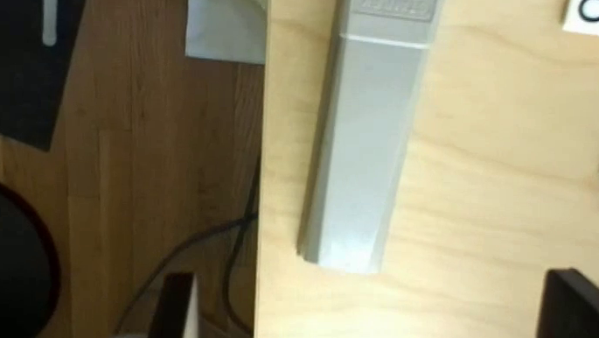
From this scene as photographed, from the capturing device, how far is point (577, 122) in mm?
277

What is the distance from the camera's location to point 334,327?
0.303m

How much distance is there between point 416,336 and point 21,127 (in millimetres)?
964

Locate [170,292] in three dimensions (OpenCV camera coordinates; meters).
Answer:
(-0.028, 0.027, 0.139)

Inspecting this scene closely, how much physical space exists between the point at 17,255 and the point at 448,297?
100.3cm

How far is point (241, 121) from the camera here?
1065 millimetres

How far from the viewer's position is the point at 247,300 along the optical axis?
3.719 feet

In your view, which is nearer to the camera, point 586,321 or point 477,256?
point 586,321

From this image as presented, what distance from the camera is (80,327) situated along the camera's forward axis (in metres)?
1.173

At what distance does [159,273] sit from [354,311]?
887 millimetres

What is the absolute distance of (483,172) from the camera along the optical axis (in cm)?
28.4

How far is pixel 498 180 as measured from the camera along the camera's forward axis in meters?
0.284

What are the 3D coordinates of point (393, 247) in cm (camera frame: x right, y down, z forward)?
(4.2, 3.6, 29.3)

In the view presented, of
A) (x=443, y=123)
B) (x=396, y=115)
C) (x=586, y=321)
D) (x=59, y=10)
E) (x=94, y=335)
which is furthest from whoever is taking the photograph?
(x=94, y=335)

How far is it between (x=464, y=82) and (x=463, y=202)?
0.052 metres

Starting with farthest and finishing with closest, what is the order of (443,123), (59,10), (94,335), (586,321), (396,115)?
(94,335) > (59,10) > (443,123) > (396,115) > (586,321)

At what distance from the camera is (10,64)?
1.060 m

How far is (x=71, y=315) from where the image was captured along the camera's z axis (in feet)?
3.839

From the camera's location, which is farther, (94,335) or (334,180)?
(94,335)

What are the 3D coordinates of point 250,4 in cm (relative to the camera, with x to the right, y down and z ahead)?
(-7.6, -24.9, 99.5)

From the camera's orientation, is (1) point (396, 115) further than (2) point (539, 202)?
No

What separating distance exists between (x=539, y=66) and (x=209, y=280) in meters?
0.932

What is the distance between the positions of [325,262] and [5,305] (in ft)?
3.477
